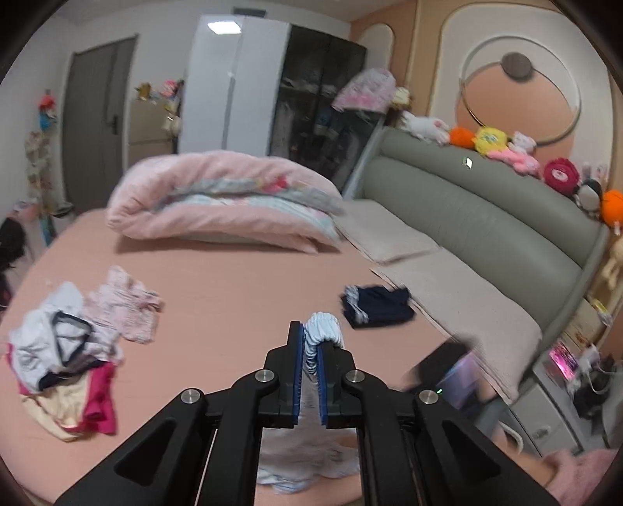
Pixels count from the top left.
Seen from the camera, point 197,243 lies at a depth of 34 in.
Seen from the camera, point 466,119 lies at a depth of 40 in.
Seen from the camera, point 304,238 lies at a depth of 37 in.
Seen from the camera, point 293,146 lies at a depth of 80 in.
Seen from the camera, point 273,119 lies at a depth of 72 in.
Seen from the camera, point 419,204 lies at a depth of 48 in.
